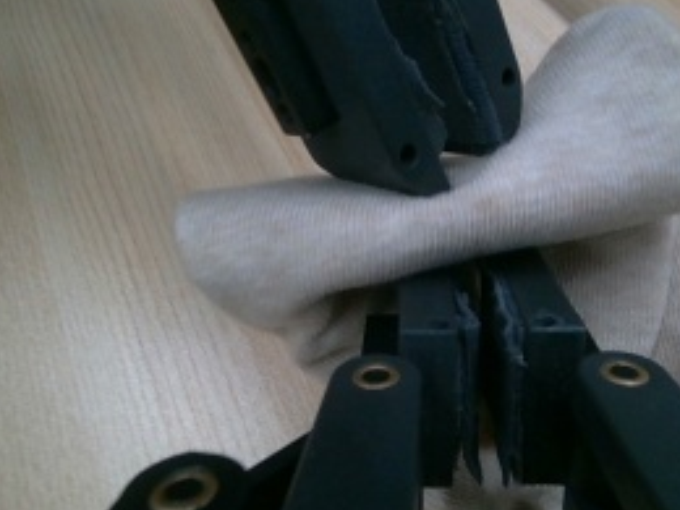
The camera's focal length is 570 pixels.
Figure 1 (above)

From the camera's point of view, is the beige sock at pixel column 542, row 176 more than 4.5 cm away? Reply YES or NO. YES
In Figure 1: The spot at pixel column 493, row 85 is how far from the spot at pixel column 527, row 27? 9.8 cm
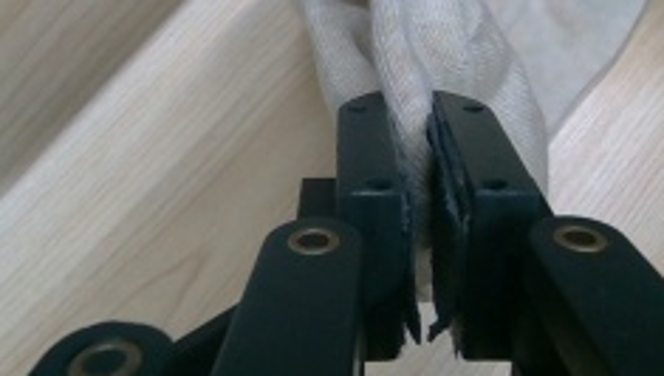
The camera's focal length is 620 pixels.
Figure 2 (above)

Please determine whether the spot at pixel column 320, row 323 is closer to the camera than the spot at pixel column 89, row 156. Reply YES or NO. YES
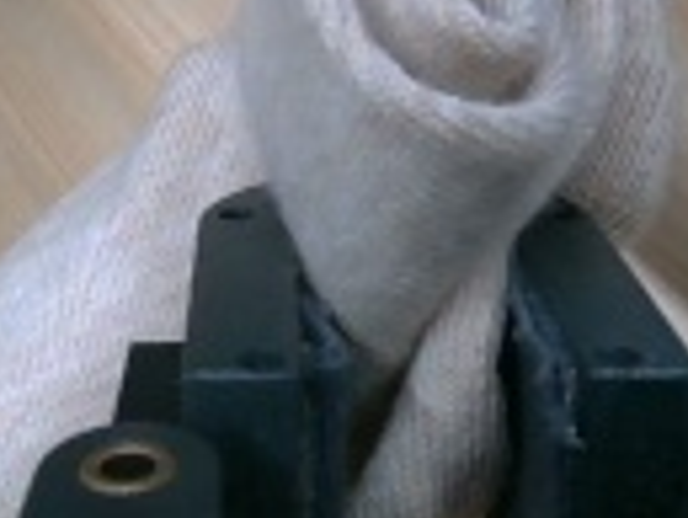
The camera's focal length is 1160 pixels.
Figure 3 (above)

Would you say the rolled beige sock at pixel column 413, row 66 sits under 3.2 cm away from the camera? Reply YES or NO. NO
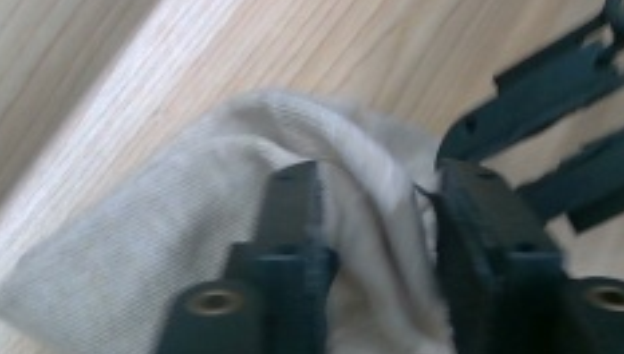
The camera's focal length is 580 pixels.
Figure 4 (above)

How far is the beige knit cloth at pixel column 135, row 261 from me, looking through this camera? 12.3 cm
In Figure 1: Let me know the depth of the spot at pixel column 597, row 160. 7.6 cm
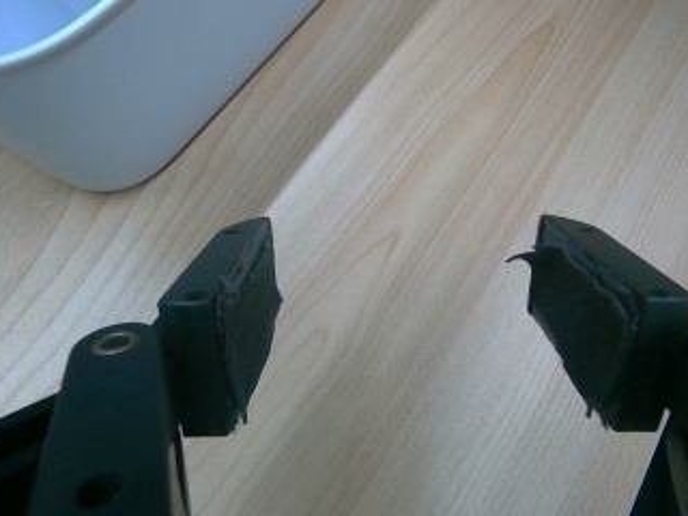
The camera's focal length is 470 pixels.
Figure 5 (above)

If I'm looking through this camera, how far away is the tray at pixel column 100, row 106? 14.9 cm
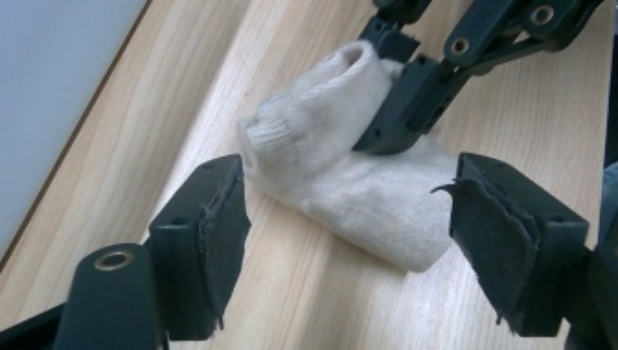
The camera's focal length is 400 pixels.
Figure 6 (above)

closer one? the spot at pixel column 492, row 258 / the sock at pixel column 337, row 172 the spot at pixel column 492, row 258
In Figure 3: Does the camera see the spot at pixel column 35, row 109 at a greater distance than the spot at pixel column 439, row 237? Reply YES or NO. YES
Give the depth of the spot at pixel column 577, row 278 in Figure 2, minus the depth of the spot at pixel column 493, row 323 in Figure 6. -8.2 cm
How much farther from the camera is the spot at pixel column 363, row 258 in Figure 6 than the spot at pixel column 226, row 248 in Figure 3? 7.1 cm
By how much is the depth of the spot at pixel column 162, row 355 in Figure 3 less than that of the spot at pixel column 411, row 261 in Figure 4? 3.1 cm
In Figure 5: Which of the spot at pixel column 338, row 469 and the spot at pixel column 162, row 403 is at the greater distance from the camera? the spot at pixel column 338, row 469
